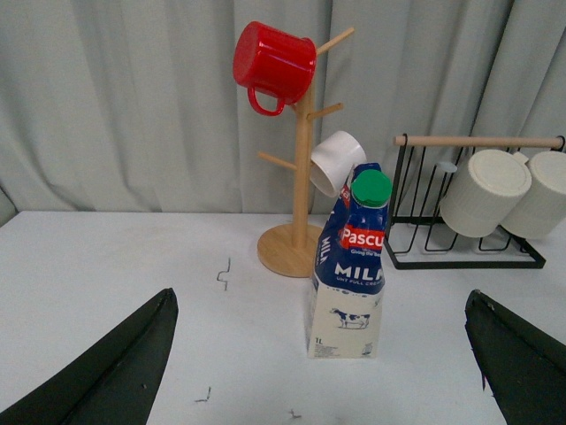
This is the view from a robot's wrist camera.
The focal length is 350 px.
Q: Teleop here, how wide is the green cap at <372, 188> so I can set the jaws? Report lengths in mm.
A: 31 millimetres
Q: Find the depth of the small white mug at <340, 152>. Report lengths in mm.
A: 469 millimetres
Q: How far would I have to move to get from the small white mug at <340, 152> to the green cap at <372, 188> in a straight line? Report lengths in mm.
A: 194 millimetres
